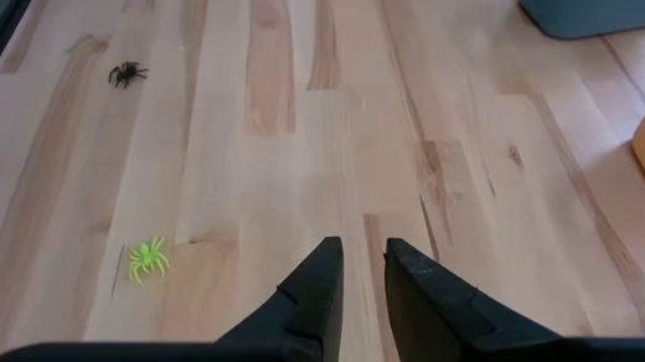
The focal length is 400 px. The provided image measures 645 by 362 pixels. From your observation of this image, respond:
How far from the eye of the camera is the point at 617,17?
37.5cm

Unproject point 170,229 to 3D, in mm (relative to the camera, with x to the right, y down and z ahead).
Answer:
(-105, 34, 281)

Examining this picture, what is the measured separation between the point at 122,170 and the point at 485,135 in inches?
11.31

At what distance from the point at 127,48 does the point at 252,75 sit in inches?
5.04

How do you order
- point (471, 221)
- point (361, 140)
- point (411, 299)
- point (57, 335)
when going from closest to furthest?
point (411, 299), point (57, 335), point (471, 221), point (361, 140)

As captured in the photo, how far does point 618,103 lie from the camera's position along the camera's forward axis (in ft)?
1.138

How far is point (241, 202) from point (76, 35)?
0.873 feet

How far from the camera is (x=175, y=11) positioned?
0.425 m

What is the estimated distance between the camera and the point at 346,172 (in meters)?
0.307

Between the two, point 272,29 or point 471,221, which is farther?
point 272,29

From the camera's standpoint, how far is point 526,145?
1.055 feet

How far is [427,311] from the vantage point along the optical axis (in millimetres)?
73

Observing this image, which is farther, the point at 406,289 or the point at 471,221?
the point at 471,221

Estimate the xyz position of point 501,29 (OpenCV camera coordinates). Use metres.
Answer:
(0.182, -0.154, 0.407)

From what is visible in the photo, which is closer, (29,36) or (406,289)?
(406,289)

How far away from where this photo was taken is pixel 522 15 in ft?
1.378

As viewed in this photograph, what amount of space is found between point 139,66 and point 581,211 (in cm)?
38.9

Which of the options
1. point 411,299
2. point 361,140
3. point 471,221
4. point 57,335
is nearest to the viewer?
point 411,299

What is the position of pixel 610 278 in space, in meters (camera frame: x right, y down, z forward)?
(0.190, 0.064, 0.257)

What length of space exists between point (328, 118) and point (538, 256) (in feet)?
0.621

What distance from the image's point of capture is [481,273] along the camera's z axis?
0.260 m

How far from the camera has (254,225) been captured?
28.2 centimetres

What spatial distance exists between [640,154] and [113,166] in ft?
1.334
